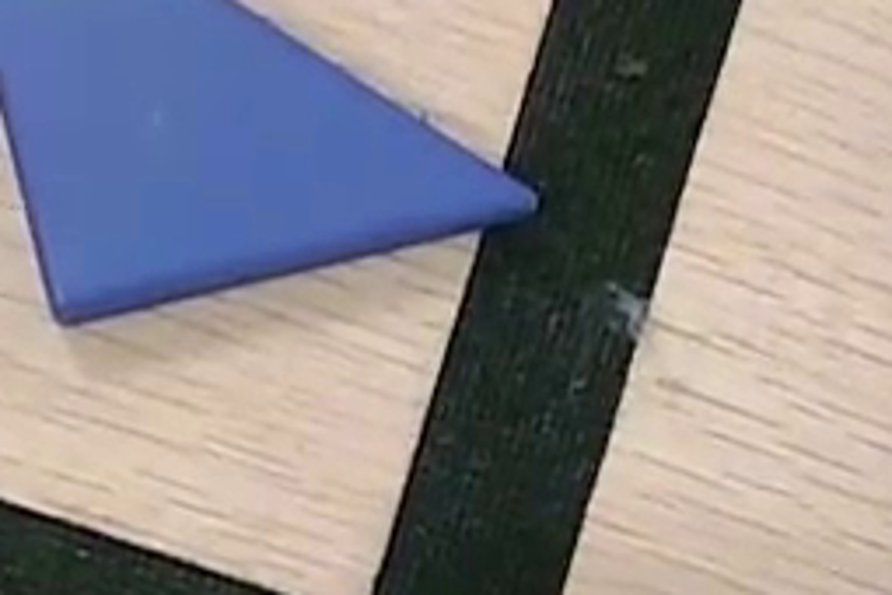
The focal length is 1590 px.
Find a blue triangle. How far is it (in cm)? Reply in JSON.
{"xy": [173, 117], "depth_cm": 14.7}
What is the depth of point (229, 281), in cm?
15.0
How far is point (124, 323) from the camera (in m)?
0.155
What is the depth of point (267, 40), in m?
0.148
